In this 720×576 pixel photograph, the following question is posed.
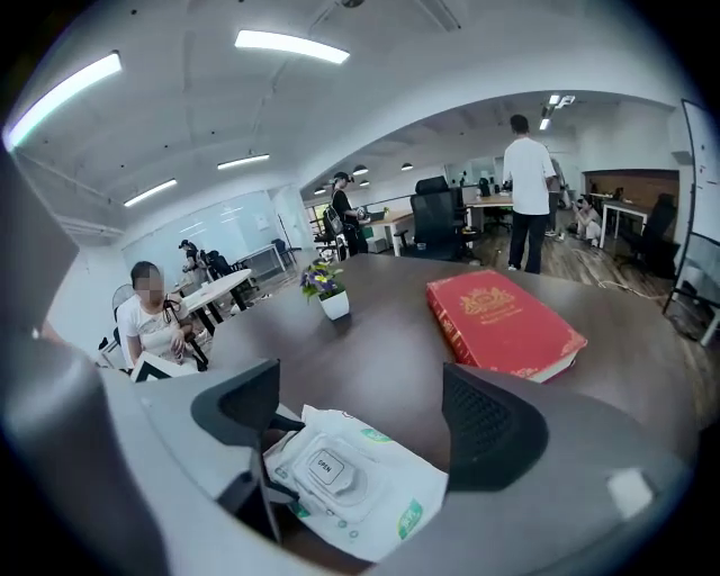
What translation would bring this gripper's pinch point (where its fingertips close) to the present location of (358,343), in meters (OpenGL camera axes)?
(0.003, -0.077, -0.239)

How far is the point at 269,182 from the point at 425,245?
523.7cm

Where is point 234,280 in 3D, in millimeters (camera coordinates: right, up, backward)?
(-1204, 13, -1415)

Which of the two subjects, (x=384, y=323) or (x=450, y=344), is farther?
(x=384, y=323)

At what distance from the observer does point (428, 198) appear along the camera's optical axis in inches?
66.63

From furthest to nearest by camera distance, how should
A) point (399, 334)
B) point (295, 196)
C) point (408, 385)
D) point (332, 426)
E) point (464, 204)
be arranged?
point (295, 196) → point (464, 204) → point (399, 334) → point (408, 385) → point (332, 426)

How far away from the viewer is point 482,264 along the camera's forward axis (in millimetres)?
1952

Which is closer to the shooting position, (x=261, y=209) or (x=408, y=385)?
(x=408, y=385)

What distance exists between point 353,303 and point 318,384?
0.863ft

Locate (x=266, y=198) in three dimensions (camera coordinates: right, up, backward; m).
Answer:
(-2.938, 2.616, -4.610)

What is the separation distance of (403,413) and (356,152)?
13.815 ft

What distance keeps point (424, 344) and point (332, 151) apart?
15.289 feet

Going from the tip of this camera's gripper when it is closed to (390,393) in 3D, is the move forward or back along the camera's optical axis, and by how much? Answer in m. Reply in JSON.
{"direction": "forward", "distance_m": 0.122}

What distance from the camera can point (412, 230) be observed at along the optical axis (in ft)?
7.941

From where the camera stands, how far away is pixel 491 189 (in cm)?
341.7

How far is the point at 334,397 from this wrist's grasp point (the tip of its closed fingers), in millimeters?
195

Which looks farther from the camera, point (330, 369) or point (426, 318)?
point (426, 318)

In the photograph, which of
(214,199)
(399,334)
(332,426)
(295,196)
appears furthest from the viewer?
(295,196)

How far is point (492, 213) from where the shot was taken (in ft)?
10.178

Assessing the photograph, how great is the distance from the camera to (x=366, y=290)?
54.9cm

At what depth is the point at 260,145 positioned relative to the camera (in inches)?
144.80

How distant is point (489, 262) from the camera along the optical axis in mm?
1946

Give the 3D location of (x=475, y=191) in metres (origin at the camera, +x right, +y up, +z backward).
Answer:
(2.051, 1.608, -2.474)

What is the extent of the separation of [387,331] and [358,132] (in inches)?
155.86

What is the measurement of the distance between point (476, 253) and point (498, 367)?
2.727 metres

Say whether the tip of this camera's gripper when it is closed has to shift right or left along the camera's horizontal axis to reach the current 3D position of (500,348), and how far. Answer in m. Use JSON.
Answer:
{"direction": "right", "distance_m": 0.200}

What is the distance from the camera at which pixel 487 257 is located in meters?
2.107
